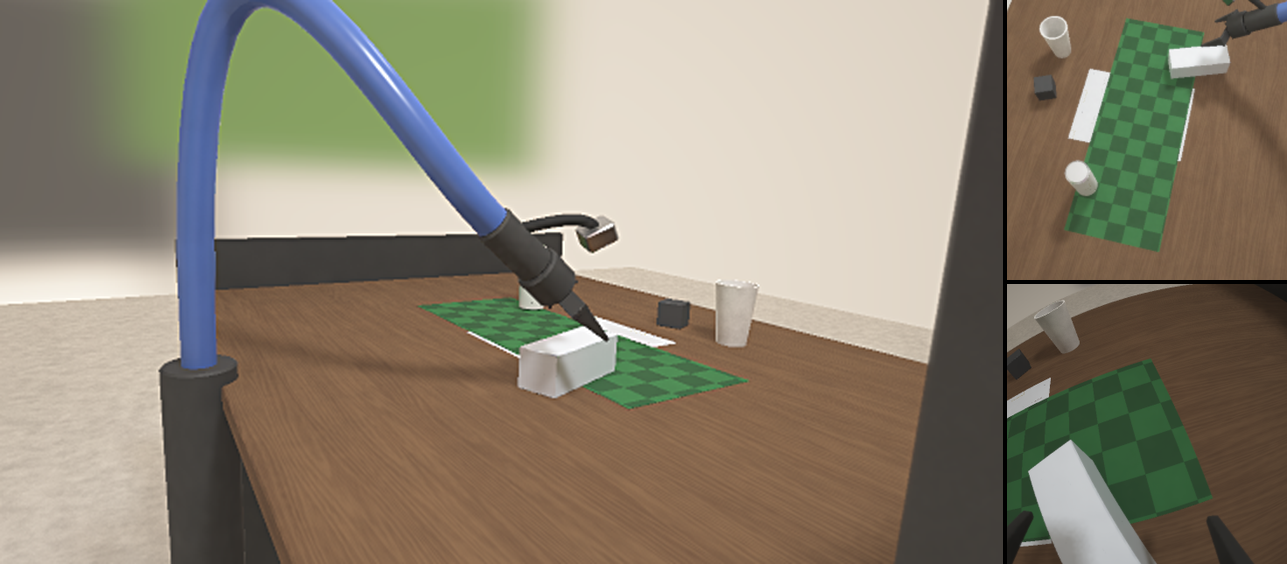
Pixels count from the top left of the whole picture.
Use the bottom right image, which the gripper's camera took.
Depth aside, aligning with the block @ (1093, 534) needs a move of two centimetres left and four centimetres down.
Seen from the wrist camera, the cup @ (1058, 326) is offset from the fingertips by fourteen centimetres left.
The along-axis distance from the fingertips to the cup @ (1058, 326) works out to twenty-nine centimetres.
Measured from the camera, the block @ (1093, 534) is thirteen centimetres away.
In this camera frame, the fingers aim at the cup @ (1058, 326) once they move up.
